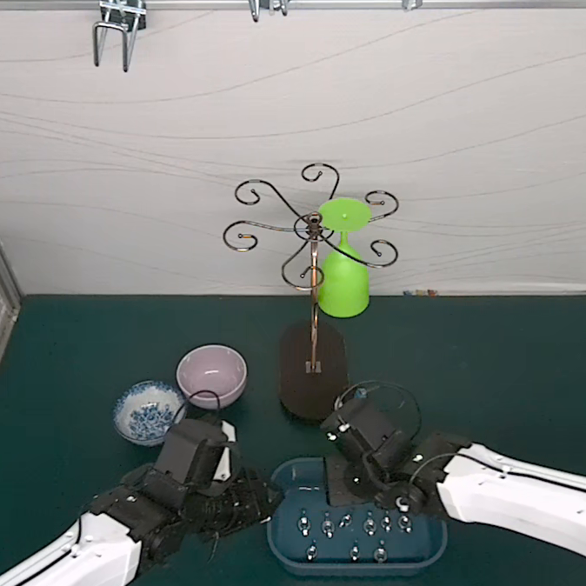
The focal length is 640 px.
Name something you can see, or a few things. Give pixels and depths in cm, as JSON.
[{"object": "copper cup tree stand", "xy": [314, 361], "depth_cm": 109.1}, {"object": "green plastic goblet", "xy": [343, 283], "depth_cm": 94.9}, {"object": "pink ceramic bowl", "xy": [209, 376], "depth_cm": 107.0}]
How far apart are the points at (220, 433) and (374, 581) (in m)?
0.355
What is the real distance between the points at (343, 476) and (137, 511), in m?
0.282
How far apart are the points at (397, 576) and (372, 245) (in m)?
0.457
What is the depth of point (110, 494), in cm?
62.7
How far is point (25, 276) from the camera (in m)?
1.222
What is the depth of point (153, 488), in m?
0.665
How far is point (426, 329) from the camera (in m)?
1.254
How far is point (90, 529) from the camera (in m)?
0.574
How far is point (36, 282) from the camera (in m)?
1.240
